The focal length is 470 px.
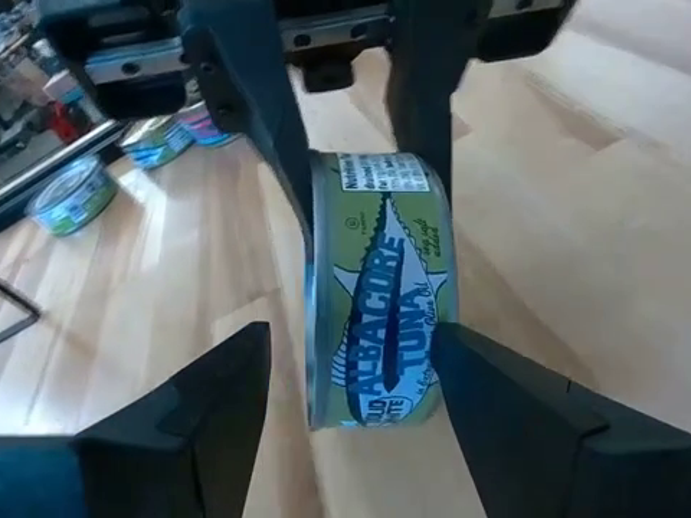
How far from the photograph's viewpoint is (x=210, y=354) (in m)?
0.084

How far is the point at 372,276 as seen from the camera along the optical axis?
0.114 metres

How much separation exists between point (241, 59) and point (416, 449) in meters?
0.133

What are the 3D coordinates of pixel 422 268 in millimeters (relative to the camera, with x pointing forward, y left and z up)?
(115, -19, -2)

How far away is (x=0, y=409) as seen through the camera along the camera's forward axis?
28.5 cm

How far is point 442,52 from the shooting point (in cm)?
13.9

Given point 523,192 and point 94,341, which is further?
point 94,341

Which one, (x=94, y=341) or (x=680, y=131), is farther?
(x=94, y=341)

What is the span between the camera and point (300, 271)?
250mm

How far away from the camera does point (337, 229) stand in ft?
0.376

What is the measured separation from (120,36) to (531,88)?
22.1 cm

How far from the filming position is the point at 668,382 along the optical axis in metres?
0.142

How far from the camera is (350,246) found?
0.114 meters

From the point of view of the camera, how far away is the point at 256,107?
0.394 feet

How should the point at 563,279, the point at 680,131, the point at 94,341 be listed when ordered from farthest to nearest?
1. the point at 94,341
2. the point at 680,131
3. the point at 563,279

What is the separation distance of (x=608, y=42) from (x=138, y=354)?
12.56 inches

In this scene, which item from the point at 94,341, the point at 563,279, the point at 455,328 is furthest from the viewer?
the point at 94,341

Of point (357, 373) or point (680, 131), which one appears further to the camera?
point (680, 131)

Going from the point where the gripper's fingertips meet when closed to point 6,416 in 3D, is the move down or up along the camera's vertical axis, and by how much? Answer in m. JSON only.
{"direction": "down", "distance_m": 0.079}

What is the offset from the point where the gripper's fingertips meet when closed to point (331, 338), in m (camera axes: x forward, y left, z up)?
(0.003, 0.007, 0.001)

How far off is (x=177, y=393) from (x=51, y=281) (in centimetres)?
38.9

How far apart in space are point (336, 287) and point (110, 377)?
0.208 meters

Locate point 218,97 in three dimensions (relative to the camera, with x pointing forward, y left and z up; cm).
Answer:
(13.1, 3.7, 4.6)

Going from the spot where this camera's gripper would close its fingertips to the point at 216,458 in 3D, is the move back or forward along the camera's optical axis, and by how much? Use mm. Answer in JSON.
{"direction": "back", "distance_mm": 46}

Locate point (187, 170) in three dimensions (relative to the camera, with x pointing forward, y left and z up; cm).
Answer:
(41.4, 14.3, 8.0)

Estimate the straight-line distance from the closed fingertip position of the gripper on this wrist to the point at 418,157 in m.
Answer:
0.057

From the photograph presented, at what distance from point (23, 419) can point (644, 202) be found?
342 mm
